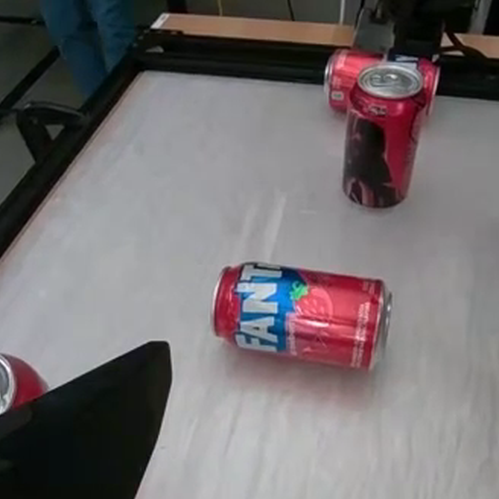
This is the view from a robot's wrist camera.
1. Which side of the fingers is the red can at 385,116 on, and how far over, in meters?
right by 0.061 m
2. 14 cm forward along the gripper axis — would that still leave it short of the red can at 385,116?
yes
